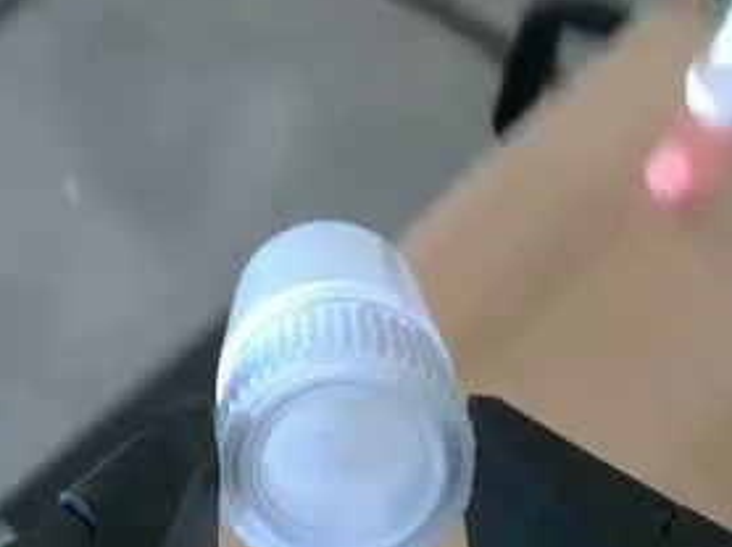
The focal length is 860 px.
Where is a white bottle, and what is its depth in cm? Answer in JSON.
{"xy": [333, 401], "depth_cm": 9.7}
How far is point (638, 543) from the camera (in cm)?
6.8
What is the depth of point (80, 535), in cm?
6.8
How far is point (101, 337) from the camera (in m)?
1.40
